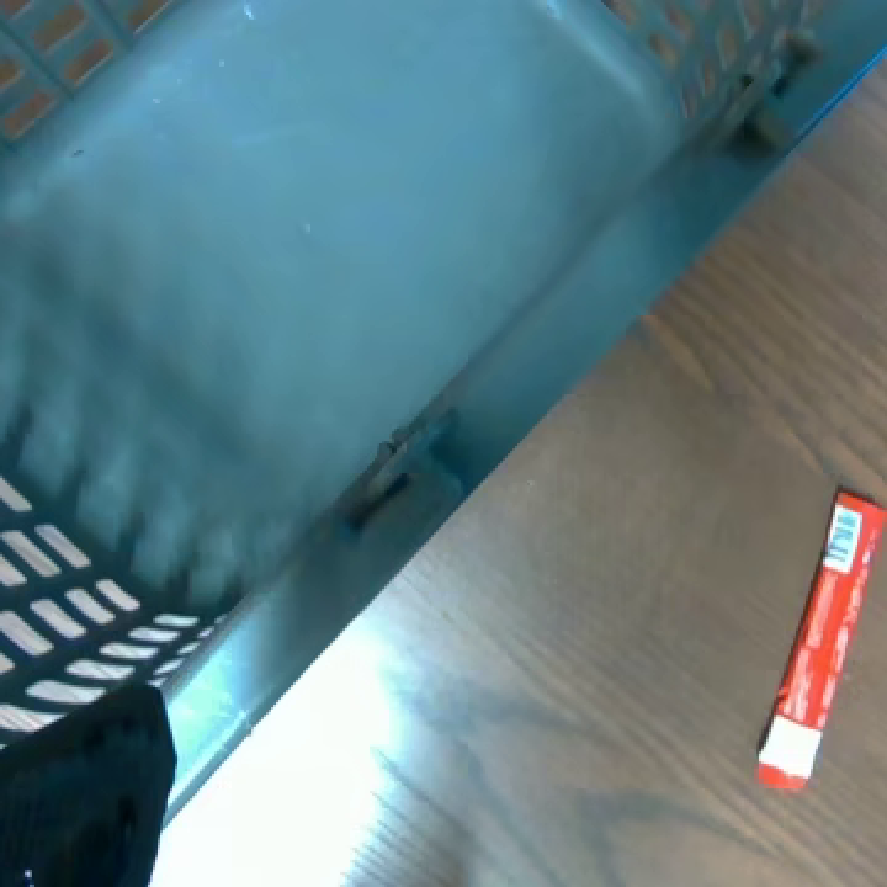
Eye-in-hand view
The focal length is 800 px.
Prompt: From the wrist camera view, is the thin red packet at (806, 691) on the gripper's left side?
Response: No

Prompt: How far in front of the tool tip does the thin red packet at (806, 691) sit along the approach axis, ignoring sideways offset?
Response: Close to 10.0 in.

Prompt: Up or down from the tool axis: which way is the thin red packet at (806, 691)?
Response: It's down in the gripper's frame.

